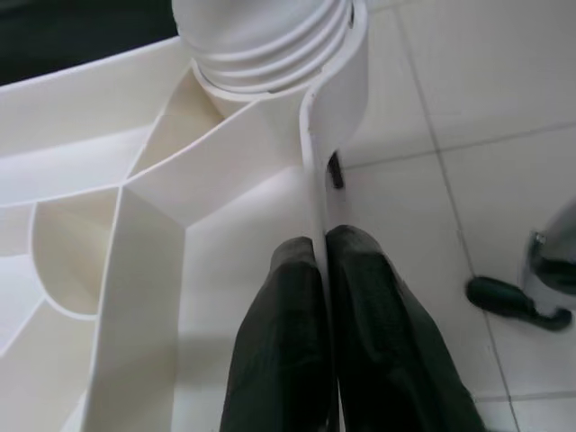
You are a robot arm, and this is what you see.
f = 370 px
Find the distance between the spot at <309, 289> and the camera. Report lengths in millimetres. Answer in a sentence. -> Its depth is about 69 mm.
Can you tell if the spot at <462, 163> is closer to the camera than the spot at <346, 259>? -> Nope.
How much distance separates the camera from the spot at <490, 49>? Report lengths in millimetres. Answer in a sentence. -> I'd estimate 907 mm.
